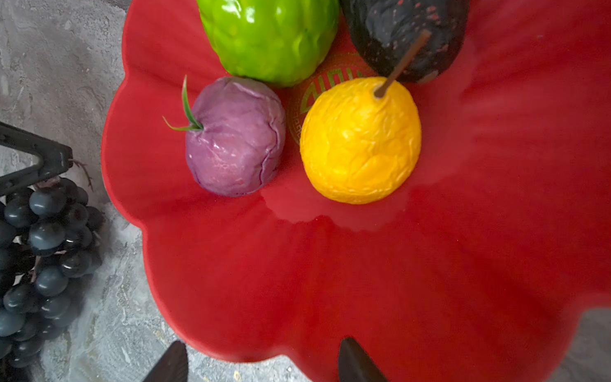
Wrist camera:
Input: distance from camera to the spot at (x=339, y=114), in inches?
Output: 4.1 inches
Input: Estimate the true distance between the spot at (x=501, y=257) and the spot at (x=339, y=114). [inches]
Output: 2.9 inches
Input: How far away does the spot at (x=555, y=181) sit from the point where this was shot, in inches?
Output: 4.6 inches
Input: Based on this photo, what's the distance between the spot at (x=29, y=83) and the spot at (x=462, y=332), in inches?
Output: 16.2 inches
